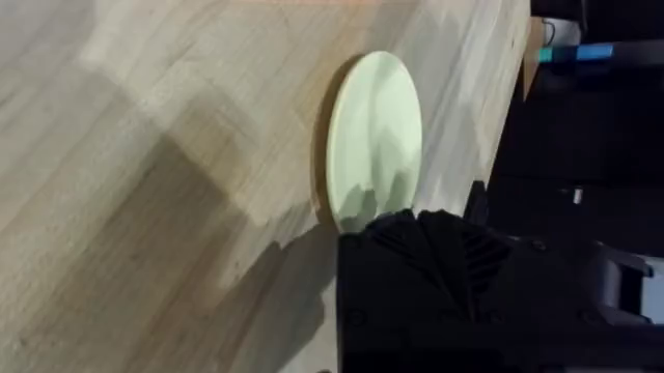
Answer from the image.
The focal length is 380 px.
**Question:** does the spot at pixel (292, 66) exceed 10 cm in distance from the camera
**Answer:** Yes

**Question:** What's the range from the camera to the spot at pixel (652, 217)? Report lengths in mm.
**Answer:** I'd estimate 1922 mm.

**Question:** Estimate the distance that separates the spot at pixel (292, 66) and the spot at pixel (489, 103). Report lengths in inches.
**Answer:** About 15.0 in.

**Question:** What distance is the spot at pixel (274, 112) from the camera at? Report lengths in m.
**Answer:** Its depth is about 0.152 m.

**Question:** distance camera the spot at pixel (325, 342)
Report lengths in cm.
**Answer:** Around 20.4 cm.

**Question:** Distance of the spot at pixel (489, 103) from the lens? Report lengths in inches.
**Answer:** Approximately 18.4 in.

